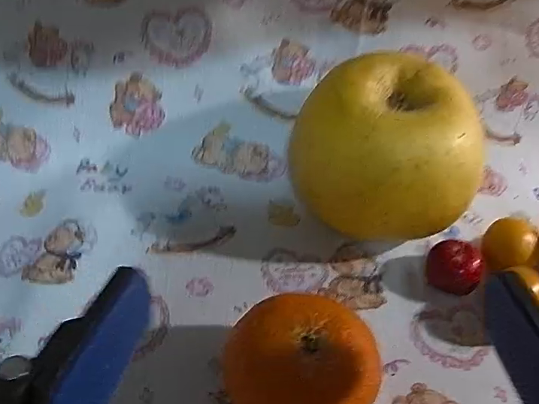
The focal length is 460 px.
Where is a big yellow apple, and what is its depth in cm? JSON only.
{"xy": [388, 148], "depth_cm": 16.8}
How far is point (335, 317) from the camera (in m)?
0.132
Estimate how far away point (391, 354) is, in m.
0.164
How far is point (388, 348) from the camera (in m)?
0.166
